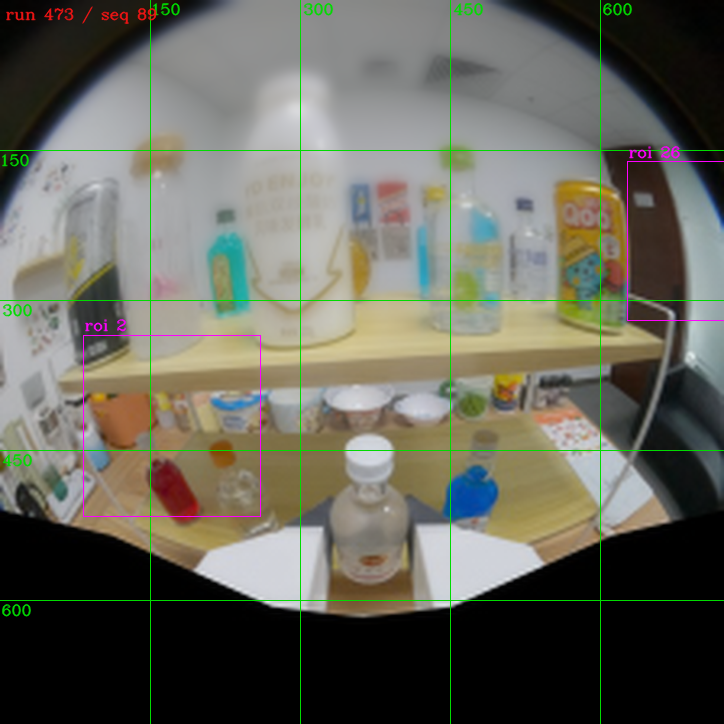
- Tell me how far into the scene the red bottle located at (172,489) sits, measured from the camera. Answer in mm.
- 186 millimeters
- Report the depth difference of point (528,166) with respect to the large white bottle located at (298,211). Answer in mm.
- 1376 millimeters
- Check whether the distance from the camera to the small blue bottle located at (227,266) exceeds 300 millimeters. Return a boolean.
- false
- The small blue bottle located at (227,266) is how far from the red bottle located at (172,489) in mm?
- 202 millimeters
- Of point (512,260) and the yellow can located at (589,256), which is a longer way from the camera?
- point (512,260)
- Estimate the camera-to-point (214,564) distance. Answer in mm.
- 61 millimeters
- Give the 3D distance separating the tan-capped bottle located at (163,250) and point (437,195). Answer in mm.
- 204 millimeters
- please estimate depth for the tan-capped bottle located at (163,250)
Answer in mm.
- 117 millimeters
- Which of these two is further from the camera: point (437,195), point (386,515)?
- point (437,195)
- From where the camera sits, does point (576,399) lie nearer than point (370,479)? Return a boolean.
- false
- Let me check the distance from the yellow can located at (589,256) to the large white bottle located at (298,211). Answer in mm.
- 154 millimeters
